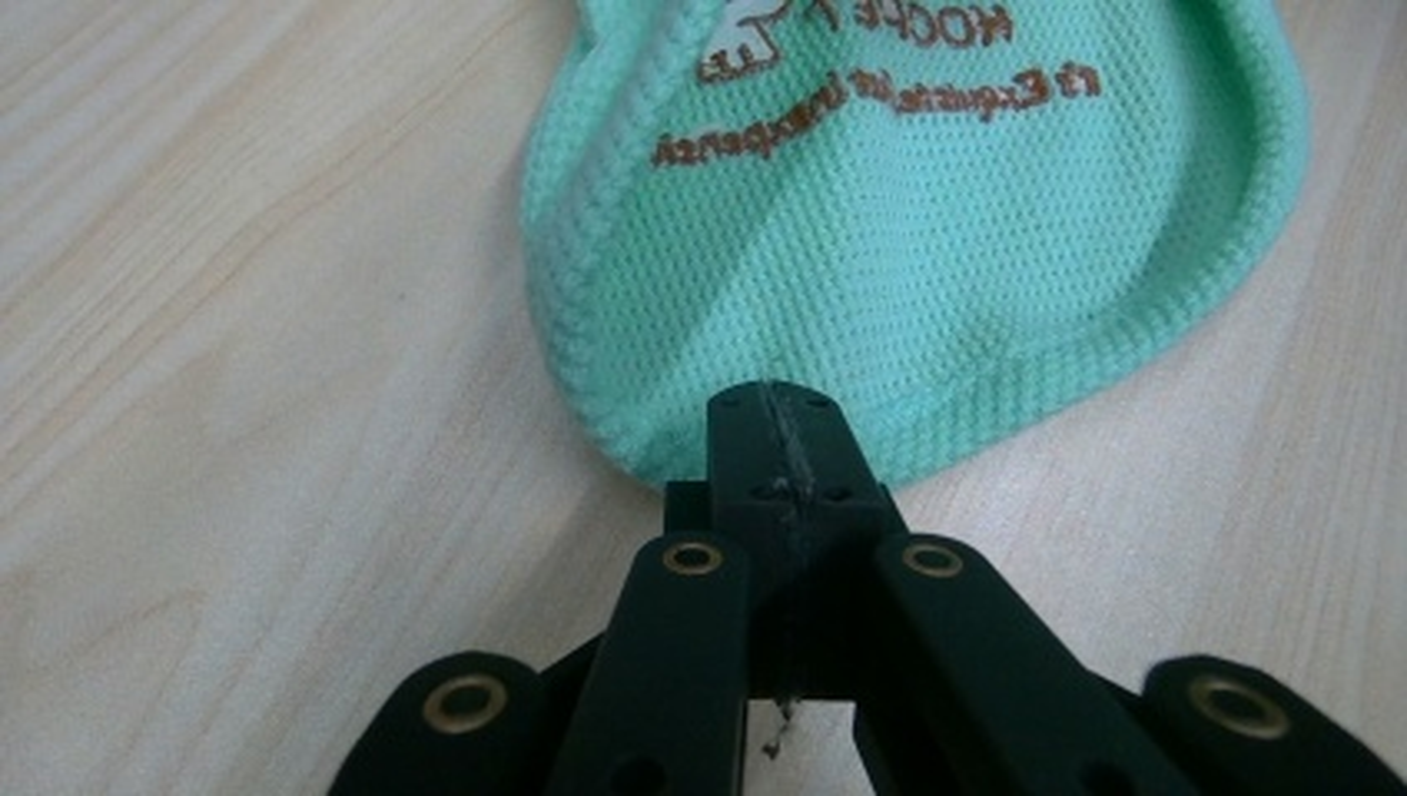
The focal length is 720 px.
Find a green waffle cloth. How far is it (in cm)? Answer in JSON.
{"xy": [910, 207], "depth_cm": 10.7}
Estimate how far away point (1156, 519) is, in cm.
11.7
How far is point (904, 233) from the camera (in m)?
0.105
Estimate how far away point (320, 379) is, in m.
0.113
